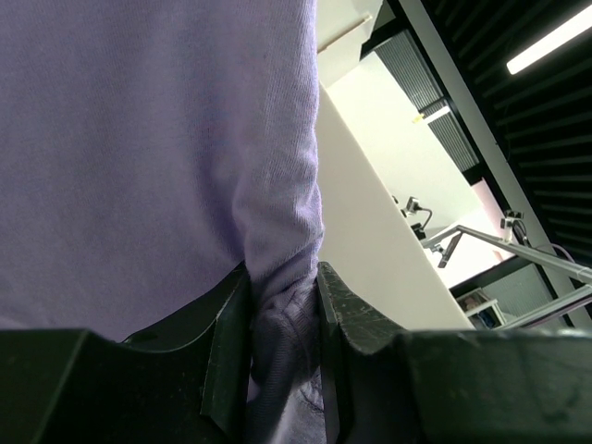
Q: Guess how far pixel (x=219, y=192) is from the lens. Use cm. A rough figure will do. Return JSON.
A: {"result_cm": 14}
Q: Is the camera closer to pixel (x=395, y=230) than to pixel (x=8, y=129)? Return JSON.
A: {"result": false}
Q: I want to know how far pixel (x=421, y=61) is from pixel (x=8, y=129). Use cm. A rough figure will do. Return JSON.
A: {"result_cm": 426}
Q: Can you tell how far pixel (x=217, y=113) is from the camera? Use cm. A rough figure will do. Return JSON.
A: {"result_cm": 13}
